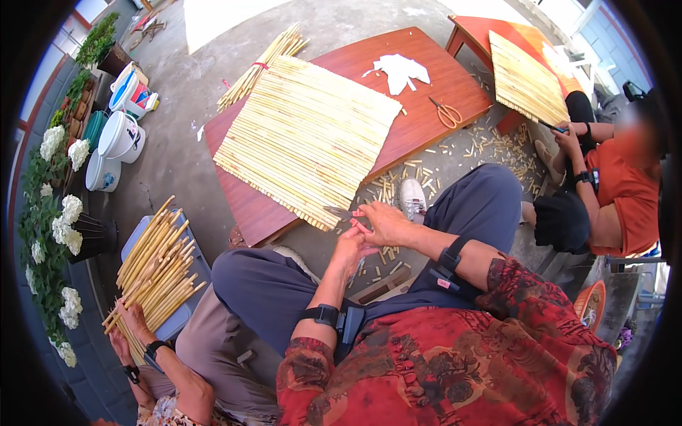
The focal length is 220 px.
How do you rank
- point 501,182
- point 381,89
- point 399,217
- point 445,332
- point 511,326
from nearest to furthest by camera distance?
1. point 511,326
2. point 445,332
3. point 501,182
4. point 399,217
5. point 381,89

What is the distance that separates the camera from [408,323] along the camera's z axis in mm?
288

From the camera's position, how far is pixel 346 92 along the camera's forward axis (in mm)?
543

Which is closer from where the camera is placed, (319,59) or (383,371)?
(383,371)

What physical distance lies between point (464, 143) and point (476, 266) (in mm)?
647

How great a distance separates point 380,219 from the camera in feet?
1.41

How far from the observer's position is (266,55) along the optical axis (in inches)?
29.54

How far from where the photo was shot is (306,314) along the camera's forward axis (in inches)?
14.42

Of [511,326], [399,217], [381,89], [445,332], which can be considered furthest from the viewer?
[381,89]

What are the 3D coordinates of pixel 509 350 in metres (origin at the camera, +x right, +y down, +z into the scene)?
(0.174, 0.144, 0.139)

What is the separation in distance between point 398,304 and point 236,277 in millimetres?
284

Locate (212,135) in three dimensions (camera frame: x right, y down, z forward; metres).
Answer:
(-0.412, -0.240, 0.577)

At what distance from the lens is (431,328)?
0.25 m

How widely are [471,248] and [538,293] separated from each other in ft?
0.46

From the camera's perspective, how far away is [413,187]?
0.69 metres

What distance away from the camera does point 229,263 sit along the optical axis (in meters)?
0.33

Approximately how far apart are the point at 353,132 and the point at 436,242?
0.34 m

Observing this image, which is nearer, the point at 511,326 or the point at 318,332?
the point at 511,326

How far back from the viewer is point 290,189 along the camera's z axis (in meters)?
0.53

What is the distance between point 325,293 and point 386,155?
0.37 metres

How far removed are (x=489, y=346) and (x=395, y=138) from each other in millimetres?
519

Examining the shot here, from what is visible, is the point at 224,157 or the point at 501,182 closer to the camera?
the point at 501,182

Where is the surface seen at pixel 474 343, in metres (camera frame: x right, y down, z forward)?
(0.147, 0.147, 0.176)
